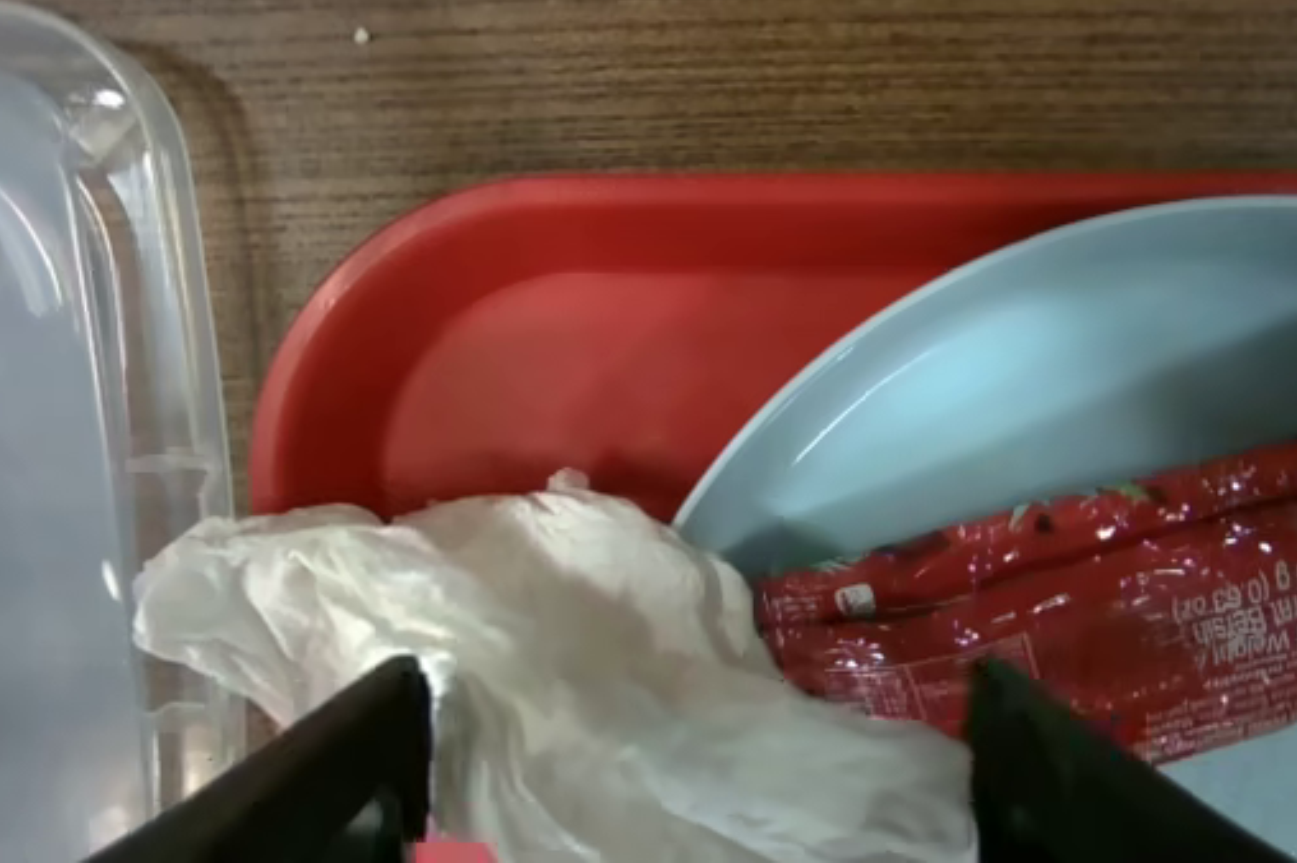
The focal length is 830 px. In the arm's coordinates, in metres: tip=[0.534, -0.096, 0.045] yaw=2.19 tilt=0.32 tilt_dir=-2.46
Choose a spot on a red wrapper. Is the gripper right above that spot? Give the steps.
Red wrapper: pixel (1162, 580)
Going straight down, the gripper lands at: (699, 631)
Gap right in the picture ≈ 0.067 m
Gap up in the picture ≈ 0.005 m
Picture right, in the arm's axes = (cos(yaw), sin(yaw)) = (cos(2.19), sin(2.19)) = (-0.580, 0.814)
Picture up, in the arm's axes = (-sin(yaw), cos(yaw)) = (-0.814, -0.580)
Move = gap right × picture right + gap up × picture up = 0.067 × (-0.580, 0.814) + 0.005 × (-0.814, -0.580) = (-0.043, 0.052) m
Target = tip + move = (0.534, -0.096) + (-0.043, 0.052) = (0.491, -0.044) m
Distance to move = √((-0.043)² + 0.052²) = 0.067 m
Lined up (within 0.02 m)? 0.067 ≥ 0.02, so no
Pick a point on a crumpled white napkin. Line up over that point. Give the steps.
Crumpled white napkin: pixel (575, 647)
Going straight down, the gripper lands at: (699, 631)
Gap right in the picture ≈ -0.016 m
Gap up in the picture ≈ 0.000 m
Picture right, in the arm's axes = (cos(yaw), sin(yaw)) = (cos(2.19), sin(2.19)) = (-0.580, 0.814)
Picture up, in the arm's axes = (-sin(yaw), cos(yaw)) = (-0.814, -0.580)
Move = gap right × picture right + gap up × picture up = -0.016 × (-0.580, 0.814) + 0.000 × (-0.814, -0.580) = (0.009, -0.013) m
Target = tip + move = (0.534, -0.096) + (0.009, -0.013) = (0.543, -0.109) m
Distance to move = √(0.009² + (-0.013)²) = 0.016 m
Already lined up (within 0.02 m)? 0.016 < 0.02, so yes
